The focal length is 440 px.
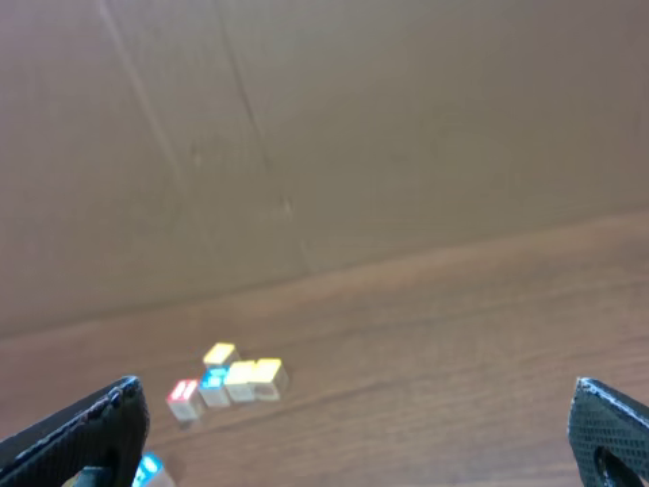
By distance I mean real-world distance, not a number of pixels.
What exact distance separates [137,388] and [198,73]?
1.855 ft

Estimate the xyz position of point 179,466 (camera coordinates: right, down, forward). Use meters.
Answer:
(-0.145, 0.223, 0.449)

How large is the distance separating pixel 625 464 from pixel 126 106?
0.67 metres

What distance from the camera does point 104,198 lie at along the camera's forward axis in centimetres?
69.2

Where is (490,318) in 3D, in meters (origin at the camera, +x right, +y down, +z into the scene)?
(0.192, 0.087, 0.495)

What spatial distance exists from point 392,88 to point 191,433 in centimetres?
47.5

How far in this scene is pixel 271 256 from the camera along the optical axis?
2.310 feet

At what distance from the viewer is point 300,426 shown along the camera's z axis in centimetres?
44.5

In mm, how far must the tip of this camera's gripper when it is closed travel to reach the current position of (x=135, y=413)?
46

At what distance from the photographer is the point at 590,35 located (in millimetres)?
506

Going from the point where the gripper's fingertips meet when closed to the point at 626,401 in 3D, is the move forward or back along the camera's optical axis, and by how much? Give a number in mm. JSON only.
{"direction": "back", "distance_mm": 19}

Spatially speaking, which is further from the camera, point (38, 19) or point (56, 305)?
point (56, 305)

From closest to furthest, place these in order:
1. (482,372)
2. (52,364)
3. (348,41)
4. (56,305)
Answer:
(482,372) < (348,41) < (52,364) < (56,305)

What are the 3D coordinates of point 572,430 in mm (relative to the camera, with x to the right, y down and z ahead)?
(54, 41, 91)

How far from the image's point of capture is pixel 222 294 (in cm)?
74.6

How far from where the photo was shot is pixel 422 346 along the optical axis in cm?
49.0

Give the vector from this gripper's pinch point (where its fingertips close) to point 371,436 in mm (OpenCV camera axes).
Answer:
(38, 146, 314)

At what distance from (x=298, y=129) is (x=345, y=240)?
181 mm

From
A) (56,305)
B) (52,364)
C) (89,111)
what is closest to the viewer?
(89,111)

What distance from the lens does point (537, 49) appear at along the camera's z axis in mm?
520

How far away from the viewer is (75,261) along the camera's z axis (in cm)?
75.8

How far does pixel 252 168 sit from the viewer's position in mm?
639

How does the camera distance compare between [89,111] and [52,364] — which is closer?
[89,111]

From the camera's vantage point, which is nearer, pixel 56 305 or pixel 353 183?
pixel 353 183

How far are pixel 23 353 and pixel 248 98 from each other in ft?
1.90

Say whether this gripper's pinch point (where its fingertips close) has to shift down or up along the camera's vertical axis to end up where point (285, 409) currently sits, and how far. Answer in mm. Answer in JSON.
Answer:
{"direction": "down", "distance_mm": 143}

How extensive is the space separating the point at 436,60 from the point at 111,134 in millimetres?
459
